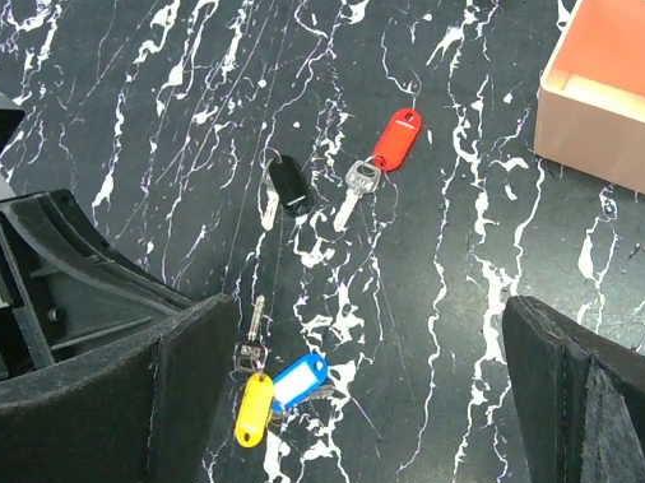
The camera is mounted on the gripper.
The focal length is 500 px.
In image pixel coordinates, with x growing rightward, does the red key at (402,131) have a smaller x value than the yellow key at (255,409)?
no
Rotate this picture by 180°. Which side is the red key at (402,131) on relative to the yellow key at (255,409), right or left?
left
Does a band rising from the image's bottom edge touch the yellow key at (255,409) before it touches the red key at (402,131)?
yes
